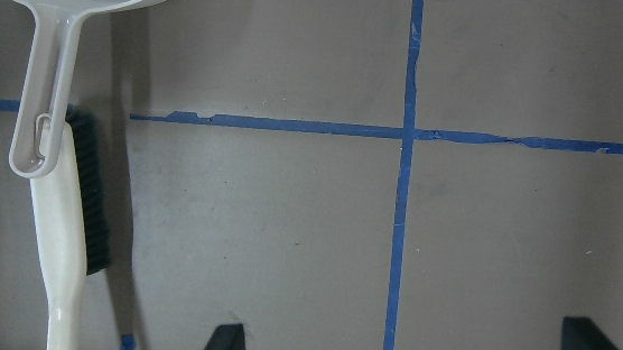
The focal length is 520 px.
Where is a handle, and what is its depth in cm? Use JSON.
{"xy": [48, 77], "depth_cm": 38.8}
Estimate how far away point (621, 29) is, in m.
0.459
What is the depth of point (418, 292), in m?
0.487
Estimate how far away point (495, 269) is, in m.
0.485
